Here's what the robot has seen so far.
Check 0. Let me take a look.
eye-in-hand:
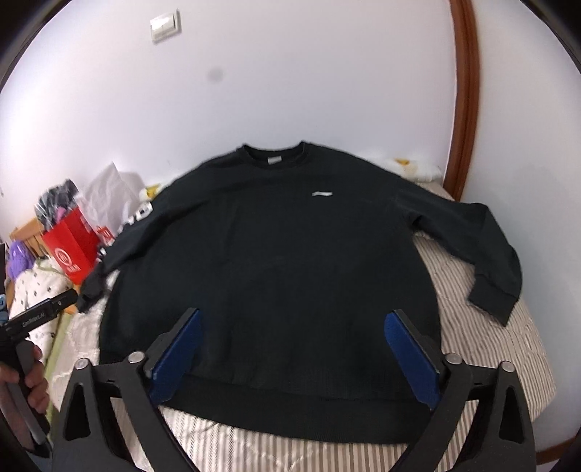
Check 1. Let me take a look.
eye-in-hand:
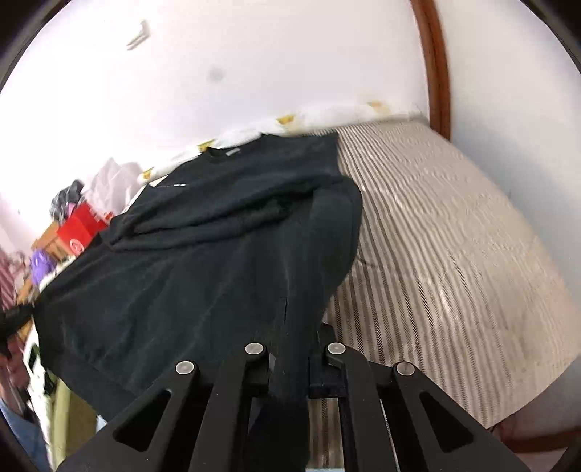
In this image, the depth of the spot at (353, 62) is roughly 0.456 meters.
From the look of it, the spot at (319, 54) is 0.445 meters from the camera.
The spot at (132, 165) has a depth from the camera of 0.644 meters.
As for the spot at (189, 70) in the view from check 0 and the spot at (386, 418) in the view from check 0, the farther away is the spot at (189, 70) in the view from check 0.
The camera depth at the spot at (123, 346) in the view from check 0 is 0.248 meters.
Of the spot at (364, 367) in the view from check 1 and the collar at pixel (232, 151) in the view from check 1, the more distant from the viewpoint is the collar at pixel (232, 151) in the view from check 1.
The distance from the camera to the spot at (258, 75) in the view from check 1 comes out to 0.488 meters.
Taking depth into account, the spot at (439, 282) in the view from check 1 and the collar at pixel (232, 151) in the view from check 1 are 0.512 meters apart.
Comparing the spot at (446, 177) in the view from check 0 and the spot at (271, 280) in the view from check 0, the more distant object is the spot at (446, 177) in the view from check 0.
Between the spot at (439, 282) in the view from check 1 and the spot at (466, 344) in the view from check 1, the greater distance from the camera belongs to the spot at (439, 282) in the view from check 1.
